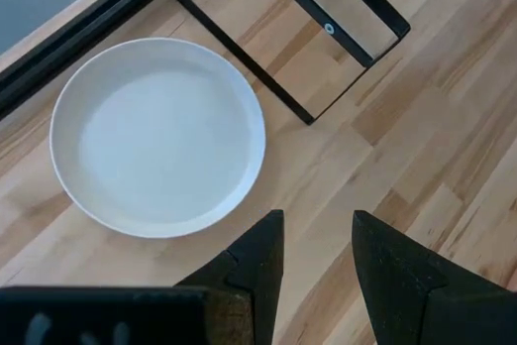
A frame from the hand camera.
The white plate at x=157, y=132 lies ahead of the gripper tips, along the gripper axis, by 8.3 inches.
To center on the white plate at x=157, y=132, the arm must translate left.
